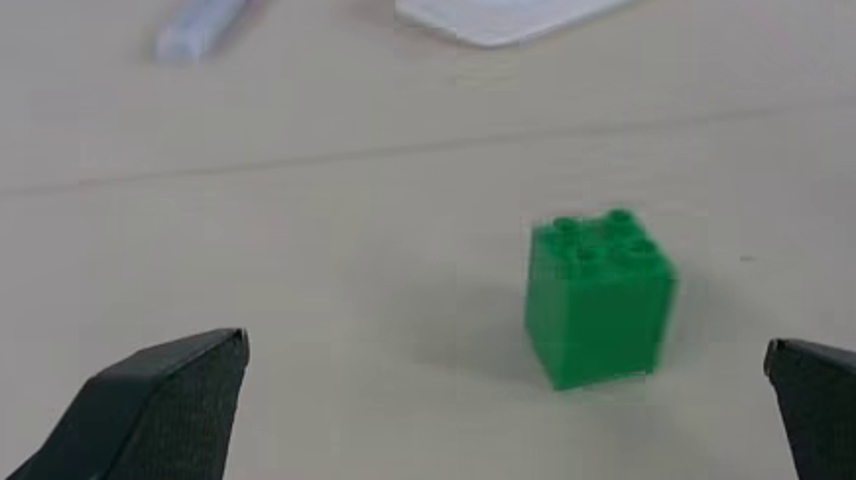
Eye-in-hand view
Width across the green cube at 597,298, please. Give it in centimetres.
4.3
How far is the green cube at 597,298 from me, looking through this camera? Give it in centimetres.
19.9
